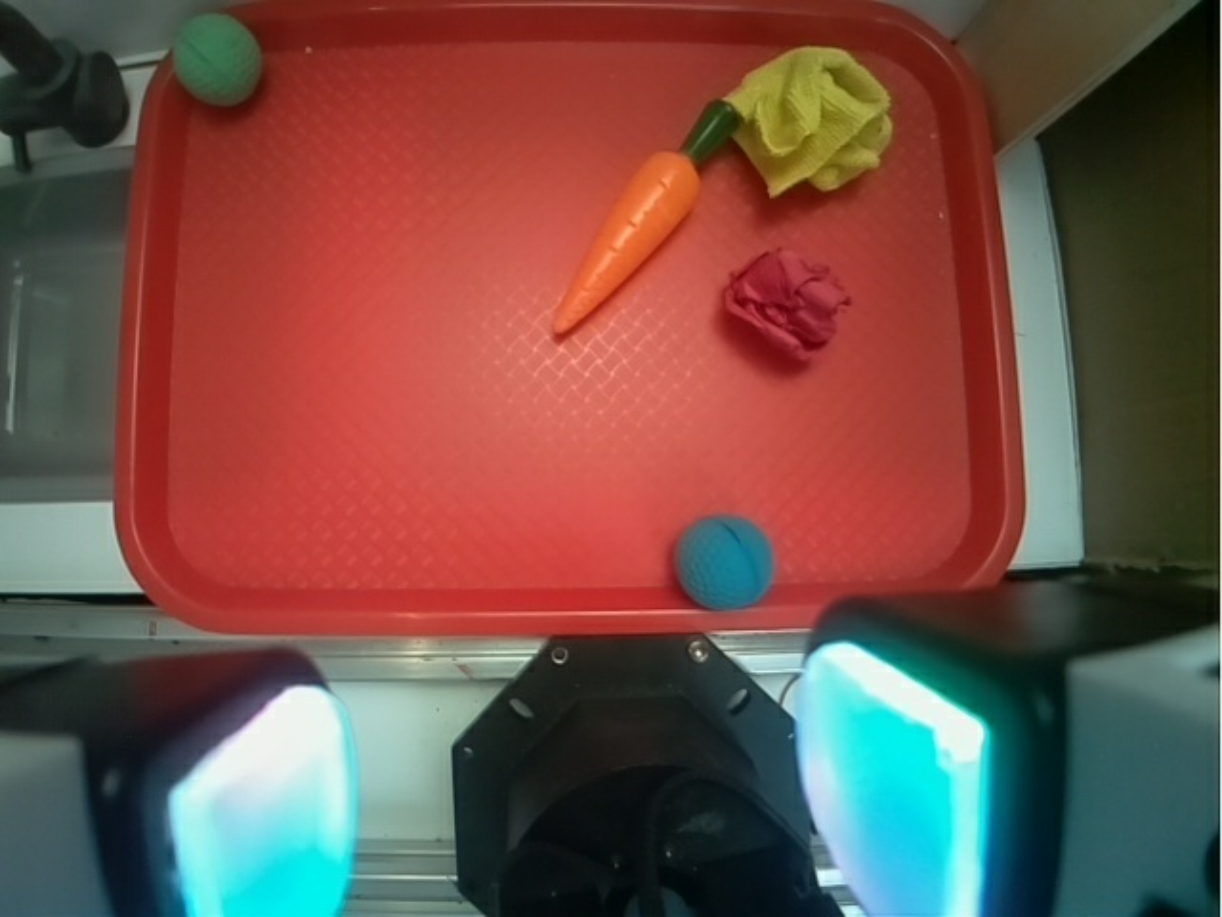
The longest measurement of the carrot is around 129 mm.
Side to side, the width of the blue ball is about 40 mm.
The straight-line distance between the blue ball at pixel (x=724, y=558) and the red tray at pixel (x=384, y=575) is 151 mm.
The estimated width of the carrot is 27 mm.
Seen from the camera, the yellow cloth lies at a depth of 261 mm.
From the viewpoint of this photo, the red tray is 285 mm away.
